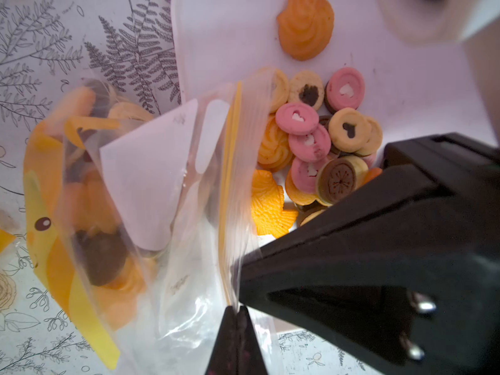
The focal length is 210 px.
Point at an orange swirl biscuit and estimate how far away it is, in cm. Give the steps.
Location: (305, 21)
Endpoints: (278, 30), (332, 30)
Size in the image = 332 - 278 = 54 px
Real size ≈ 3.9 cm
Distance = focal length × real size / size in the image = 210 × 3.9 / 54 = 15.2 cm
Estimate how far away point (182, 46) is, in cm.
15.0
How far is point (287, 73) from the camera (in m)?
0.161
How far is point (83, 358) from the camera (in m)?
0.182
